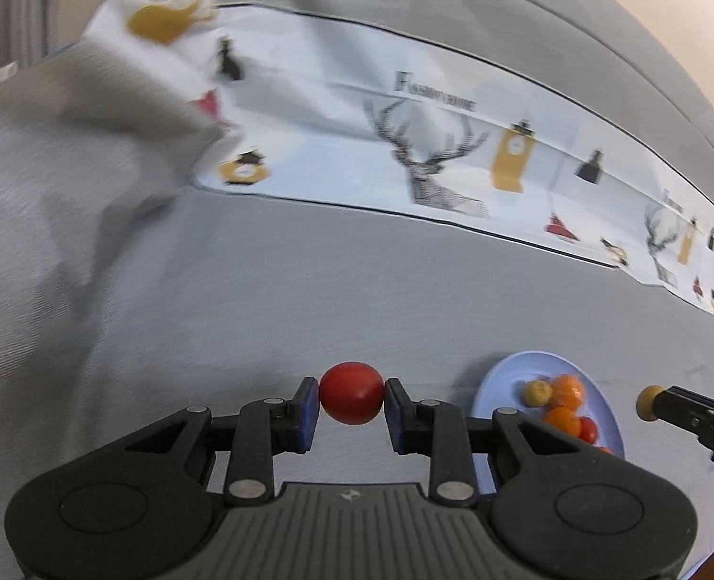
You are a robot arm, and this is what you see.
For the grey cloth at (221, 292) and pixel (378, 42), which is farther from the camera? Tell me briefly. Answer: Pixel (378, 42), it's more distant.
pixel (281, 456) further from lens than pixel (311, 206) Answer: no
Depth reading at pixel (101, 250) (cm)? Tell me briefly. Answer: Around 18.4 cm.
camera to pixel (617, 405) distance pls
In cm, please. Tell me briefly. Answer: I'd estimate 32.4 cm.
i need the depth for pixel (347, 110)
In cm, please. Tell me briefly. Answer: Its depth is about 43.6 cm.
I want to know how far pixel (526, 37) is from the camera. In cm, please. Tell me briefly. Answer: About 38.1 cm from the camera.
